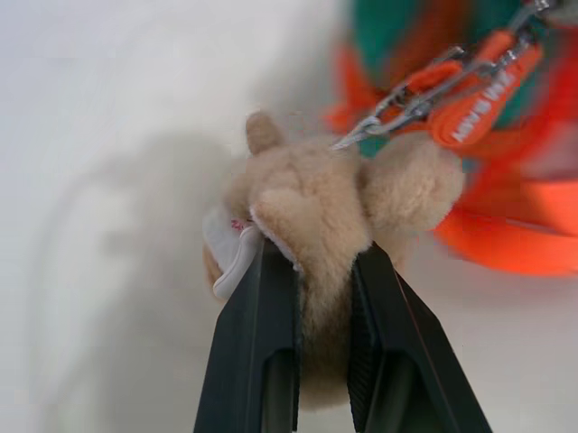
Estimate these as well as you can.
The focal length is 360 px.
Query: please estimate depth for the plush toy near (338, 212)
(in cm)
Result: 7.6 centimeters.
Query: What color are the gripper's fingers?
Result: Black or dark gray
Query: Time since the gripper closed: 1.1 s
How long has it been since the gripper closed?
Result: It has been 1.1 seconds since the gripper closed.
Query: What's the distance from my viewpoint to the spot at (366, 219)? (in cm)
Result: 8.1 centimeters.
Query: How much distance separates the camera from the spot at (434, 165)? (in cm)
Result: 8.0 centimeters.
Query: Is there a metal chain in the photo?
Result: Yes, there is a metal chain near the top right.
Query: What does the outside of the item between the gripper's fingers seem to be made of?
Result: Soft, fuzzy fabric
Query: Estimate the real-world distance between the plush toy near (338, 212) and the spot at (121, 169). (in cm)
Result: 22.3 centimeters.
